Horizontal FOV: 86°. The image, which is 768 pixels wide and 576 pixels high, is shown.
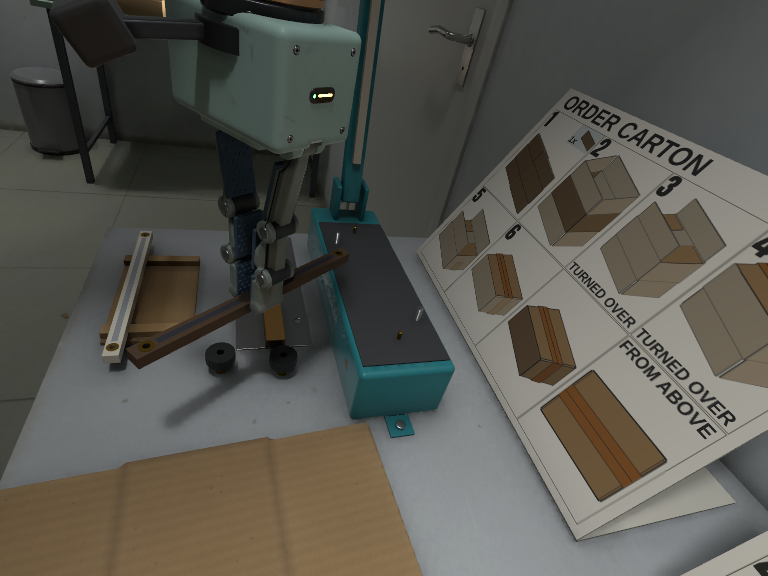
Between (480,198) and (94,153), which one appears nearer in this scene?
(480,198)

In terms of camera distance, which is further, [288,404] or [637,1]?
[637,1]

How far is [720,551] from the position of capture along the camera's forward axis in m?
0.357

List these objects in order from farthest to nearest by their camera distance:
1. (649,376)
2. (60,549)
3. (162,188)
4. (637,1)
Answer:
(162,188) > (637,1) > (649,376) > (60,549)

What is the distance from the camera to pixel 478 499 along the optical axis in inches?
13.78

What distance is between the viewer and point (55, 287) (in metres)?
1.462

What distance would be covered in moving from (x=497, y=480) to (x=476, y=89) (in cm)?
76.6

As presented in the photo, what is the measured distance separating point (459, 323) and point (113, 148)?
8.682 ft

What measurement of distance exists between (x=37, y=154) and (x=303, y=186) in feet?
4.491

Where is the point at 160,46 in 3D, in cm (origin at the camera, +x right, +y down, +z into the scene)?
(-122.1, -131.9, 226.9)

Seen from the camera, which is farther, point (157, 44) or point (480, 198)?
point (157, 44)

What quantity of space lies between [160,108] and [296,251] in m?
2.432

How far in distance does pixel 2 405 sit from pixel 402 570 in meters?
1.307

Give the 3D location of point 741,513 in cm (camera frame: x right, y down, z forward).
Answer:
(33.8, 21.3, 39.2)

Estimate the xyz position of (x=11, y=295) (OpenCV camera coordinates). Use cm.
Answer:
(-125.0, 2.5, 139.4)

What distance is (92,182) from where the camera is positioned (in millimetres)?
2047

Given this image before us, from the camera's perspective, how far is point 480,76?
0.845 m

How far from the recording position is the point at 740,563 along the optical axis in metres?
0.242

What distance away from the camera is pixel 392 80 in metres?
1.354

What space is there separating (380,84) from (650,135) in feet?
3.971

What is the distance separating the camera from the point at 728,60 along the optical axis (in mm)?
431

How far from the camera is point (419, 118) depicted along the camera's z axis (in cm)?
116.1

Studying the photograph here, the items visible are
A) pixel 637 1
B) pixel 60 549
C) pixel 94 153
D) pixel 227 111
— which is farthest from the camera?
pixel 94 153
